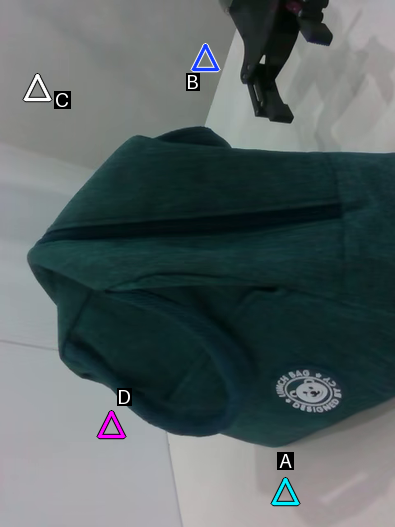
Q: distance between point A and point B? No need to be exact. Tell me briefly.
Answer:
Just about 5 feet.
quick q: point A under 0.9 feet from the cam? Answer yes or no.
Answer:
no
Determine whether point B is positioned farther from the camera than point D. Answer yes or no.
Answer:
yes
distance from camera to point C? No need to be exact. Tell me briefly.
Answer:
Estimated at 5 feet.
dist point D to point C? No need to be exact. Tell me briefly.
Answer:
4 feet
